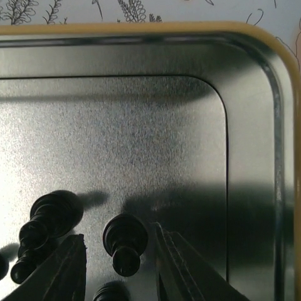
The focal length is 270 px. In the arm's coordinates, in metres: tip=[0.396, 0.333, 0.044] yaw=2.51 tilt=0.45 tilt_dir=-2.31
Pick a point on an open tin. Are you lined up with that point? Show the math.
Open tin: at (287, 157)
Where the gripper would land: (126, 248)
Offset right in the picture ≈ 0.044 m
Offset up in the picture ≈ 0.032 m
Picture right, in the arm's axes = (cos(yaw), sin(yaw)) = (cos(2.51), sin(2.51)) = (-0.807, 0.590)
Picture up, in the arm's axes = (-sin(yaw), cos(yaw)) = (-0.590, -0.807)
Move = offset right × picture right + offset up × picture up = 0.044 × (-0.807, 0.590) + 0.032 × (-0.590, -0.807) = (-0.054, 0.000) m
Target = tip + move = (0.396, 0.333) + (-0.054, 0.000) = (0.342, 0.333) m
Length of the move = √((-0.054)² + 0.000²) = 0.054 m
Lined up (within 0.02 m)? 0.054 ≥ 0.02, so no
